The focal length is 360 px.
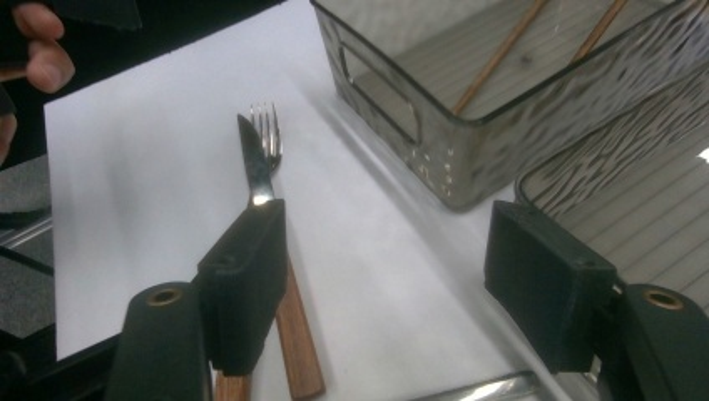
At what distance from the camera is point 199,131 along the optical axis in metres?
0.29

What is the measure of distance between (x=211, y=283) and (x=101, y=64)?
1.23 meters

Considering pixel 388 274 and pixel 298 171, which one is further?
pixel 298 171

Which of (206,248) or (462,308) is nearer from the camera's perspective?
(462,308)

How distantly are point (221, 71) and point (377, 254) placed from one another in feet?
0.77

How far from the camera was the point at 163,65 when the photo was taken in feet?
1.15

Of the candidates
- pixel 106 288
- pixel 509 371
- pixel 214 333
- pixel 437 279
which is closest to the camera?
pixel 214 333

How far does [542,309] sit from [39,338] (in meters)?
0.44

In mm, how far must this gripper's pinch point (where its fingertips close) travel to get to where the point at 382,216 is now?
111

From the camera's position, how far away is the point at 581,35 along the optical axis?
27.9 cm

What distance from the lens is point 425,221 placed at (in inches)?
8.52

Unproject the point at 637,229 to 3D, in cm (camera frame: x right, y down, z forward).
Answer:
(15.0, 1.5, 19.1)

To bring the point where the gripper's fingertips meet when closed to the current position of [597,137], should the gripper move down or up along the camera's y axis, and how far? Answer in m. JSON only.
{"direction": "up", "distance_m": 0.032}

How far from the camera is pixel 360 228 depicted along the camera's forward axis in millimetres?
221

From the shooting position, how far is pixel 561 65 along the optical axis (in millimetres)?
265

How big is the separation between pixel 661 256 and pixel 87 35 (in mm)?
1233

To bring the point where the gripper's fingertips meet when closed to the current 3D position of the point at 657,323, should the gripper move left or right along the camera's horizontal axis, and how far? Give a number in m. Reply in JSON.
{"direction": "right", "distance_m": 0.039}

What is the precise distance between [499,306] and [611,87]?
0.13 meters

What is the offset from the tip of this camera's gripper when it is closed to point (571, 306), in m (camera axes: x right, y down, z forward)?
(0.032, 0.013, -0.044)

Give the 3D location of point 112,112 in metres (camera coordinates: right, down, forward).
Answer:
(-0.215, -0.078, 0.322)

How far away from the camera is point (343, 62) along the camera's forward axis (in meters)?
0.24

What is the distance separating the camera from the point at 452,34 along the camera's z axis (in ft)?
1.00

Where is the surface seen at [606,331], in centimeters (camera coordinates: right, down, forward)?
(4.6, 2.4, 6.6)

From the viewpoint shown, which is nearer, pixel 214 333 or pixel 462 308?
pixel 214 333

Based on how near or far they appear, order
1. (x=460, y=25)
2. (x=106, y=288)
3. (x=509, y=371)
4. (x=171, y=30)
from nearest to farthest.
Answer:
(x=509, y=371) → (x=106, y=288) → (x=460, y=25) → (x=171, y=30)

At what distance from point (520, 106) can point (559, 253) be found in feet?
0.34

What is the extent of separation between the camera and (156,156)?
28.4 centimetres
